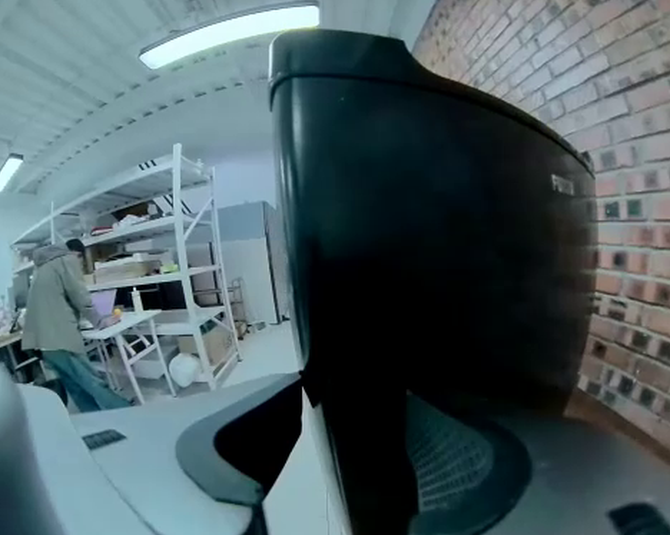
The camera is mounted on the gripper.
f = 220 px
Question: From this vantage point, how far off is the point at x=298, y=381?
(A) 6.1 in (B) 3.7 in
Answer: B

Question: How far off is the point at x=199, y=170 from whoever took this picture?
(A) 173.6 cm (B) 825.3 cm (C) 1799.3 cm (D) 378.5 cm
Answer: A

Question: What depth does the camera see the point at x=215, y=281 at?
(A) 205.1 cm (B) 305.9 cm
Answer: B

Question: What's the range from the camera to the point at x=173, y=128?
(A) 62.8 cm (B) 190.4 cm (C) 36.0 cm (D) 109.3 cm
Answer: B

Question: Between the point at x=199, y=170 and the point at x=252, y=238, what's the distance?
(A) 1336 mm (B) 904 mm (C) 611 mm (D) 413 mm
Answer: A

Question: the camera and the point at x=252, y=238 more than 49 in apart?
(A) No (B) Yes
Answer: B

